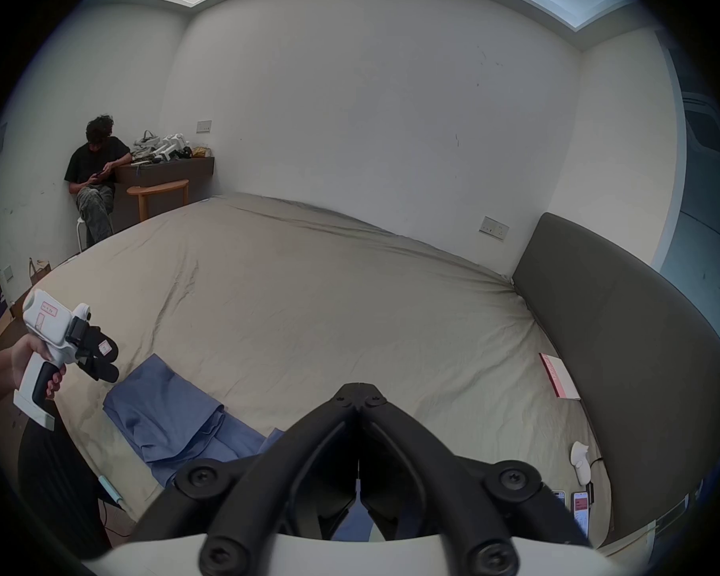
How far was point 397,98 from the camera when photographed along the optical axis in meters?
0.93

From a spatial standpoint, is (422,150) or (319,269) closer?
(319,269)

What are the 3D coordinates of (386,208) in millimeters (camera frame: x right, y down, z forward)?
(154, -461, 1257)

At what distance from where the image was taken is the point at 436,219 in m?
1.22

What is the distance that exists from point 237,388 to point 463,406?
458 millimetres

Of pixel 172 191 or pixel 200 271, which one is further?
pixel 172 191

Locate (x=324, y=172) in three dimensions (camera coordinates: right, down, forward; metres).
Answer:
(-0.210, -0.688, 1.226)

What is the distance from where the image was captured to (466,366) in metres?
0.52

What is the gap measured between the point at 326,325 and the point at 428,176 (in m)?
1.02

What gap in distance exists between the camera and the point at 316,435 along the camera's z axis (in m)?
0.07

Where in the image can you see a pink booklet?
[559,375]

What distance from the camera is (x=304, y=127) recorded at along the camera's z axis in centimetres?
110.6

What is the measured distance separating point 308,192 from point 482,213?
1053 millimetres

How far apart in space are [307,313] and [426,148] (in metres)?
1.07

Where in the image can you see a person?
(94,179)

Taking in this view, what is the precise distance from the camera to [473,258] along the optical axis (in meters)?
1.27

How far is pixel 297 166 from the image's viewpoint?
123.5cm

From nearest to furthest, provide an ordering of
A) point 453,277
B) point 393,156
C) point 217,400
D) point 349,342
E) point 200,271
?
point 217,400
point 349,342
point 200,271
point 453,277
point 393,156

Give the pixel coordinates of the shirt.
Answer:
(174,414)

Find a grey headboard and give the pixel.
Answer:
[620,356]

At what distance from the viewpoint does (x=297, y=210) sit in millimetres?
1209
